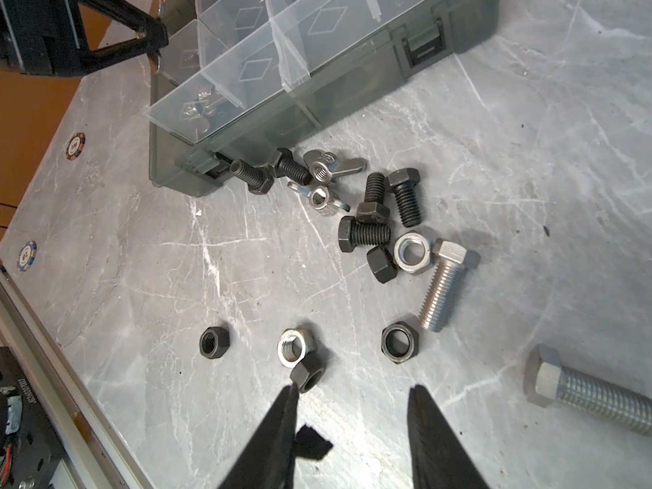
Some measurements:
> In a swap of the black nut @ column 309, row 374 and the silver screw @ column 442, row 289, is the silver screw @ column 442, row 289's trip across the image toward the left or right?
left
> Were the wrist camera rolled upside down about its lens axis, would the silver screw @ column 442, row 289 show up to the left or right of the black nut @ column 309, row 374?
left
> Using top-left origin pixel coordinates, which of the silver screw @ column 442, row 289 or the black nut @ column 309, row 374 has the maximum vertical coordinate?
the black nut
